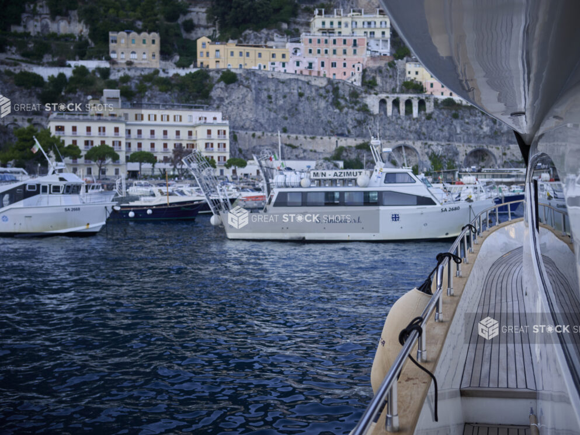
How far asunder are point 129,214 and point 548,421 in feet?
104

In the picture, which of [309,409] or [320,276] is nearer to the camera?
[309,409]

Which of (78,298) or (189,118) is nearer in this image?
(78,298)

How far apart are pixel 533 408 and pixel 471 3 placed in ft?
12.6

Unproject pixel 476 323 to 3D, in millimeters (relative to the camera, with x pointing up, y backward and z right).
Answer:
(-1121, -5763, 1970)

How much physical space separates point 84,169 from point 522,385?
61.9 m

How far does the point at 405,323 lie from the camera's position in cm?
493

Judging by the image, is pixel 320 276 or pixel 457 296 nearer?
pixel 457 296

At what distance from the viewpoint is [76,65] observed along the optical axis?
7710 centimetres

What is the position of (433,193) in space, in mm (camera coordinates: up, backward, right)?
(1022, -23376, 6132)

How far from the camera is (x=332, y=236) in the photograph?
70.6ft

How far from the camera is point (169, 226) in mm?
30119

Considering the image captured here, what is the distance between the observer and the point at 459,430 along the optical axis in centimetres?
400

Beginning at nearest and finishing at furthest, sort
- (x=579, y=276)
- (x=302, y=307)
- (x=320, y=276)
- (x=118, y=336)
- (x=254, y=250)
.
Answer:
1. (x=579, y=276)
2. (x=118, y=336)
3. (x=302, y=307)
4. (x=320, y=276)
5. (x=254, y=250)

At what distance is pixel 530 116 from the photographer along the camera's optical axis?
3.13 m

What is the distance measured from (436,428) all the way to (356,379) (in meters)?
4.02

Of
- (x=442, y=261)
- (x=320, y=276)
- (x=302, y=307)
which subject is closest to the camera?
(x=442, y=261)

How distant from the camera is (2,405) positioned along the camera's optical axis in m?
6.50

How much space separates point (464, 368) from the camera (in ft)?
16.0

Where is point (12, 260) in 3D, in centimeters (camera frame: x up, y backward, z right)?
(-136, -1756, -873)

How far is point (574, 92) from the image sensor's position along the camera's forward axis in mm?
1980

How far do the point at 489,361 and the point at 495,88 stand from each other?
3333mm

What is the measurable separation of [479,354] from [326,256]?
42.9ft
